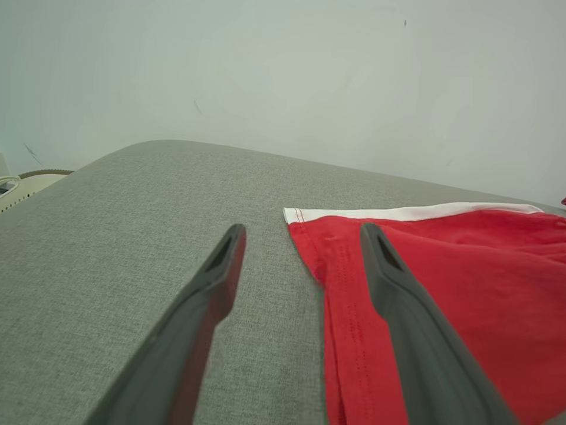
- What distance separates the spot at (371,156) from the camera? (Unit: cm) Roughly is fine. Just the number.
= 63
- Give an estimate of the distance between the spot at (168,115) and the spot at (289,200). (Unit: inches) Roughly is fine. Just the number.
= 17
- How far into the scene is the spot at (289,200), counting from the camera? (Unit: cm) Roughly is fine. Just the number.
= 33
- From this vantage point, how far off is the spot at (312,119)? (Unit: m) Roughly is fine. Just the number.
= 0.61
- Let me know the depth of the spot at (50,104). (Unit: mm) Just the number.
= 656
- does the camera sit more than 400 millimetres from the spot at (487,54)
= yes
